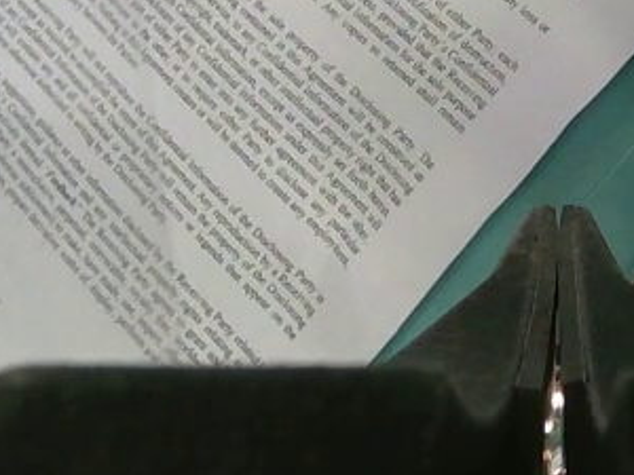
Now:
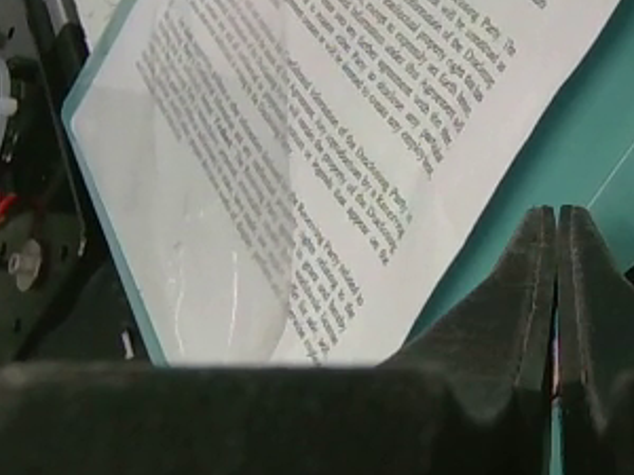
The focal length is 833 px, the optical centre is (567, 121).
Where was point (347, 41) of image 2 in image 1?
[236, 120]
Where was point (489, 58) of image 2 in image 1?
[403, 165]
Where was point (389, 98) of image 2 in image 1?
[291, 184]
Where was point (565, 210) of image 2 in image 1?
on the gripper
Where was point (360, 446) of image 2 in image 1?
on the gripper
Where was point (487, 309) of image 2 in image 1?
on the gripper
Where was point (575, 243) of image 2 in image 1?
on the gripper
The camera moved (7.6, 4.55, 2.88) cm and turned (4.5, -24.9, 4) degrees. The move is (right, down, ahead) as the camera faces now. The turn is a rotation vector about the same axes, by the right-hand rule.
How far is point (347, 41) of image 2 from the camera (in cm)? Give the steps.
In image 1: (236, 120)
Lens distortion: small
Without the rotation = (236, 120) rotated by (-4.5, 24.9, -4) degrees = (616, 194)
Shift in x = 616 - 347 = 269 px
Pixels from centre = 616 - 567 = 49 px
Depth = (focal length · move right - pixels from centre · move ahead) / shift = (833 · 7.6 - 49 · 2.88) / 269 = (6330.8 - 141.12) / 269 = 6189.68 / 269 = 23.0 cm
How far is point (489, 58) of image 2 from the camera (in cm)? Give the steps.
In image 1: (403, 165)
Lens distortion: small
Without the rotation = (403, 165) rotated by (-4.5, 24.9, -4) degrees = (777, 231)
Shift in x = 777 - 489 = 288 px
Pixels from centre = 777 - 567 = 210 px
Depth = (focal length · move right - pixels from centre · move ahead) / shift = (833 · 7.6 - 210 · 2.88) / 288 = (6330.8 - 604.8) / 288 = 5726 / 288 = 19.9 cm
